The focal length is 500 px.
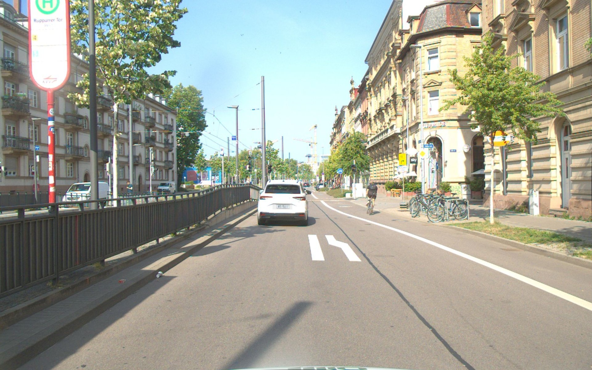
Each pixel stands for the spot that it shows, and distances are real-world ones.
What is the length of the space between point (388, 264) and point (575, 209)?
11.8 meters

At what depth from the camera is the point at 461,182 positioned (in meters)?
40.9

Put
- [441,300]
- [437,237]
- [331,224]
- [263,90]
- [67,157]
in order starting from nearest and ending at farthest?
[441,300] < [437,237] < [331,224] < [263,90] < [67,157]

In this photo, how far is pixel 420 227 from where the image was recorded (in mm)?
18050

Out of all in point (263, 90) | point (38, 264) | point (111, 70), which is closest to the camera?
point (38, 264)

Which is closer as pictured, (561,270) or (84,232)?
(84,232)

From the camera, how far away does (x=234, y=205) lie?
68.3 feet

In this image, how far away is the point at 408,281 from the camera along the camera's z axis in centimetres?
800

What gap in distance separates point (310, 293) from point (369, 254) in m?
4.06

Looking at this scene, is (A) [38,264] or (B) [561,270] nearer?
(A) [38,264]

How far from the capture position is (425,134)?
42016 millimetres

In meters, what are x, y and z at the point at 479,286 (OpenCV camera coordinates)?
(2.72, 1.52, 7.57)

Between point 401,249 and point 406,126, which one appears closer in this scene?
point 401,249

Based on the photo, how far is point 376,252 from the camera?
11.3 metres

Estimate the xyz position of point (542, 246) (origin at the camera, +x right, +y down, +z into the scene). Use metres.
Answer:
(5.80, 1.47, 11.95)

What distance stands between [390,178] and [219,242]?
153ft

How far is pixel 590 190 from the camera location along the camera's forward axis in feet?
56.3

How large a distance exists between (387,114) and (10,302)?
188ft

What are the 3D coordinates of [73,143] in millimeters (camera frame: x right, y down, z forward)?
(-25486, -4086, 55837)

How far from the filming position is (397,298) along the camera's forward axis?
669 centimetres

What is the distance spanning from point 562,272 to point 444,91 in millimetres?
33722

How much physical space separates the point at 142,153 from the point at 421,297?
76.6 metres

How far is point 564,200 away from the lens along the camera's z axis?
19.8 m
